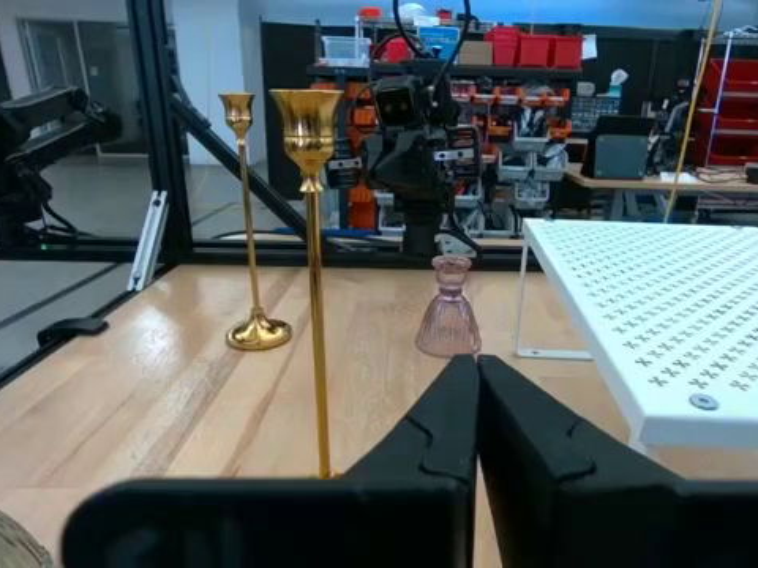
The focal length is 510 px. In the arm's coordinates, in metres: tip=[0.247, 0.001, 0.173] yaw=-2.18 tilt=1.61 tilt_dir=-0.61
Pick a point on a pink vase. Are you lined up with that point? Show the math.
Pink vase: pixel (449, 330)
Spot straight below the gripper: below the picture
Error right in the picture ≈ 0.018 m
Error up in the picture ≈ 0.369 m
Picture right, in the arm's axes = (cos(yaw), sin(yaw)) = (cos(-2.18), sin(-2.18)) = (-0.572, -0.820)
Picture up, in the arm's axes = (-sin(yaw), cos(yaw)) = (0.820, -0.572)
Move = error right × picture right + error up × picture up = 0.018 × (-0.572, -0.820) + 0.369 × (0.820, -0.572) = (0.292, -0.226) m
Goal = tip + move = (0.247, 0.001) + (0.292, -0.226) = (0.539, -0.225) m
Length of the move = √(0.292² + (-0.226)²) = 0.369 m
Lined up (within 0.02 m)? 0.369 ≥ 0.02, so no
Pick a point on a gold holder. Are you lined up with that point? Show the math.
Gold holder: pixel (259, 333)
Spot straight below the gripper: below the picture
Error right in the picture ≈ -0.174 m
Error up in the picture ≈ 0.379 m
Picture right, in the arm's axes = (cos(yaw), sin(yaw)) = (cos(-2.18), sin(-2.18)) = (-0.572, -0.820)
Picture up, in the arm's axes = (-sin(yaw), cos(yaw)) = (0.820, -0.572)
Move = error right × picture right + error up × picture up = -0.174 × (-0.572, -0.820) + 0.379 × (0.820, -0.572) = (0.410, -0.074) m
Goal = tip + move = (0.247, 0.001) + (0.410, -0.074) = (0.657, -0.073) m
Length of the move = √(0.410² + (-0.074)²) = 0.417 m
Lined up (within 0.02 m)? 0.417 ≥ 0.02, so no
